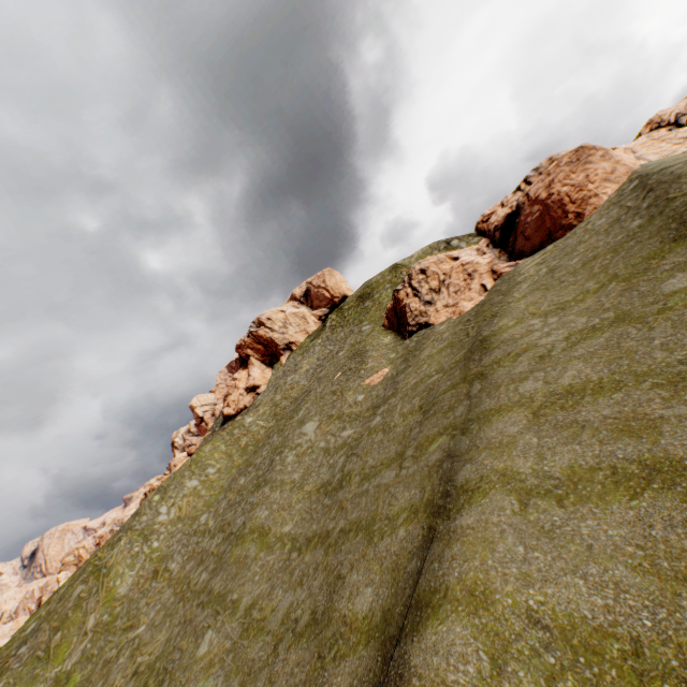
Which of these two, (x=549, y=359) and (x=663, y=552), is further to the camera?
(x=549, y=359)

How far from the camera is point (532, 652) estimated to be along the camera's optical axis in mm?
5270

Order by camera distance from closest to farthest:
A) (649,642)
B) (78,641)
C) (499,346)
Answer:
(649,642) < (499,346) < (78,641)

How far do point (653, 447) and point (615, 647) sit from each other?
12.9ft

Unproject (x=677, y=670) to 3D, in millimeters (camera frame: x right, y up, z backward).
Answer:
(4236, -4141, -4352)

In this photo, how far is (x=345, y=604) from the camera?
10.1 metres

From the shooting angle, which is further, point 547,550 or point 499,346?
point 499,346

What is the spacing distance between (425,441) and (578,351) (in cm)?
631

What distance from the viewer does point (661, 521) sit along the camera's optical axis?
19.2 feet

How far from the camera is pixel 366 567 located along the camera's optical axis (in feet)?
35.1

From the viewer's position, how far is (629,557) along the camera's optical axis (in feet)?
18.7

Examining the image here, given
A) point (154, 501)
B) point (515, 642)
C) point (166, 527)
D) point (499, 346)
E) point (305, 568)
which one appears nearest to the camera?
point (515, 642)

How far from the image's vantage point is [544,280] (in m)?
18.6

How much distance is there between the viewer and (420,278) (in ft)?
116

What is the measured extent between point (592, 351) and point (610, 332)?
0.96 m

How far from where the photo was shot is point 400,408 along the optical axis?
19.6m

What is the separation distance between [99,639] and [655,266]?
34.5 m

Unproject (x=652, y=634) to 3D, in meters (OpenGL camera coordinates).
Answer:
(4.28, -4.04, -4.77)

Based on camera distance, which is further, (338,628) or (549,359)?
(549,359)

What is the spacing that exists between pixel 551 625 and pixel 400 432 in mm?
11599

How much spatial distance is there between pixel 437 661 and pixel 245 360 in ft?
225

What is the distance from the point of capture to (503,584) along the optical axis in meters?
6.32

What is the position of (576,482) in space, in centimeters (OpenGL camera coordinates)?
(505, -301, -743)
